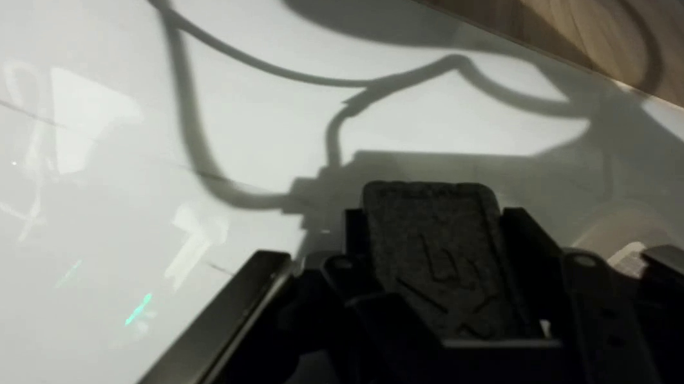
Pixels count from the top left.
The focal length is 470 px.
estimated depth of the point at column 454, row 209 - 0.162 metres
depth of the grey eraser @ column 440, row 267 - 0.146 metres
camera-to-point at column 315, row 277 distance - 0.125 metres
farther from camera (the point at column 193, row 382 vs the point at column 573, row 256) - the point at column 573, row 256
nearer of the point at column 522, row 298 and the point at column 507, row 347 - the point at column 507, row 347
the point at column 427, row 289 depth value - 0.141 metres
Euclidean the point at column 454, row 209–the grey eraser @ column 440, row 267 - 0.025 metres
